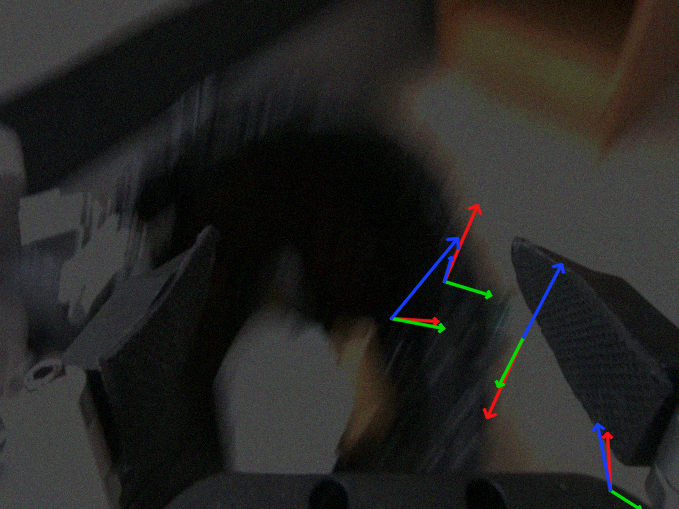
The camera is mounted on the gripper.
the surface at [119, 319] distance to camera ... 79 mm.
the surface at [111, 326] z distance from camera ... 78 mm.
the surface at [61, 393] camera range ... 61 mm.
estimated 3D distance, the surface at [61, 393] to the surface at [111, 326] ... 18 mm.
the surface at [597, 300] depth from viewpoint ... 80 mm.
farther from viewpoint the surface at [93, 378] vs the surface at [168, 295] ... The surface at [168, 295].
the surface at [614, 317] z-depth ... 75 mm.
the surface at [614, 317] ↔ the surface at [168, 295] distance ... 105 mm.
